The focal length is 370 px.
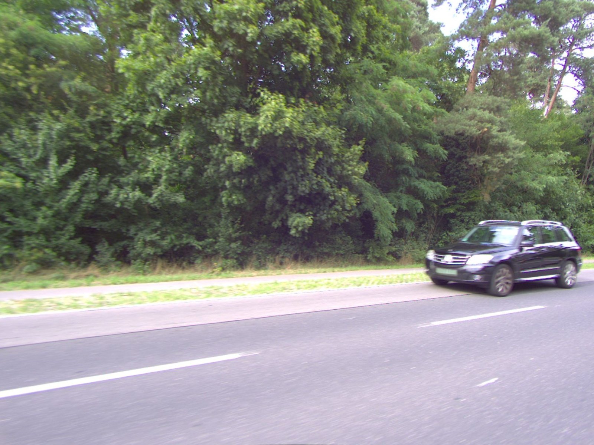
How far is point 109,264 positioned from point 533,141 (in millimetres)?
26921

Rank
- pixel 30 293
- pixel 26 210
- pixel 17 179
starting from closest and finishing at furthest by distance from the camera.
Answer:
pixel 30 293, pixel 17 179, pixel 26 210

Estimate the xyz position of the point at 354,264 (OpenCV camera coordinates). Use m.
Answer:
(2.22, 1.56, 14.01)

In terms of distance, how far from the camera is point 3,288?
8637 mm

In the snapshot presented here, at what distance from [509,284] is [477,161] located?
9927 millimetres

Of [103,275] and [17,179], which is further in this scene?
[103,275]

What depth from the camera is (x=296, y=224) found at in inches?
501

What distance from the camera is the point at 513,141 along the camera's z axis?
18011mm

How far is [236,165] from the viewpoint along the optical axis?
11.4 meters

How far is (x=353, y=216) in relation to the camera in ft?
56.3

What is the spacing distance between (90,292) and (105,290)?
1.09 ft

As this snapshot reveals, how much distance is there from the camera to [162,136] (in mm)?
13029

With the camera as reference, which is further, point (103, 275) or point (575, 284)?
point (103, 275)

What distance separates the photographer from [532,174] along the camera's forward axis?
75.3 feet

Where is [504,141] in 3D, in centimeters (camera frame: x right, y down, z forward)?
(995, -373, 1747)

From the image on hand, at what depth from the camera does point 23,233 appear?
1122 centimetres

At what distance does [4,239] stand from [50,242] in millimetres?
1176

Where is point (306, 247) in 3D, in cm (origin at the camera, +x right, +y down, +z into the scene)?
(40, 104, 1591)

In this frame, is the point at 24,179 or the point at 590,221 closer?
the point at 24,179

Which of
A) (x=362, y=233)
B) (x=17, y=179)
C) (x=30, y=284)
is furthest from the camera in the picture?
(x=362, y=233)

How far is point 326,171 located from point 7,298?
1009cm

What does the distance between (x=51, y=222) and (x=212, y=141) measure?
18.4ft

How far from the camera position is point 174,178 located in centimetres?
1307
